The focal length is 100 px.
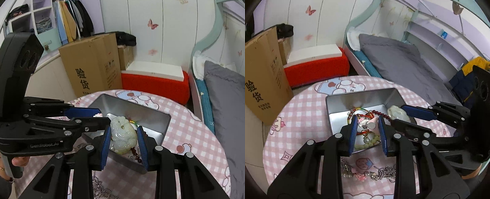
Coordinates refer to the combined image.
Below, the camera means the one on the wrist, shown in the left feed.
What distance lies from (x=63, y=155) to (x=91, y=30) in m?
1.382

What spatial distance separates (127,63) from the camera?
1122mm

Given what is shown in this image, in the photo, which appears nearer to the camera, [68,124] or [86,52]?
[68,124]

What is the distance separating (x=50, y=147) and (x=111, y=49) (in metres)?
0.871

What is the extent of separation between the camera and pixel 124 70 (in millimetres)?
1114

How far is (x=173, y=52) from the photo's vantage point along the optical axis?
1041 millimetres

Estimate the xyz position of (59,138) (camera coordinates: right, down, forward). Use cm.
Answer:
(-4.9, 3.0, 6.7)

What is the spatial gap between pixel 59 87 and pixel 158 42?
1.182 metres

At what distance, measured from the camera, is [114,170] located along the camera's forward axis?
0.155m

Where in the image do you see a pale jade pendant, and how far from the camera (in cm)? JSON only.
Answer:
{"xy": [123, 135], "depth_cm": 11.2}

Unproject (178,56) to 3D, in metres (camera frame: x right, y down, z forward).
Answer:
(0.666, -0.520, 1.039)

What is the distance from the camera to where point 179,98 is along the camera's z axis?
3.336 ft

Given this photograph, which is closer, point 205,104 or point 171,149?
point 171,149

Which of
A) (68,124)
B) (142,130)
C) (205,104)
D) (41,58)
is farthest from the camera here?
(41,58)

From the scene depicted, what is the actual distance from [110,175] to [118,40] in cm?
105.2

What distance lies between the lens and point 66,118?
0.840 ft

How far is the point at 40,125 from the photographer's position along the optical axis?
73 mm

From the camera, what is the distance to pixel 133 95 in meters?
0.294
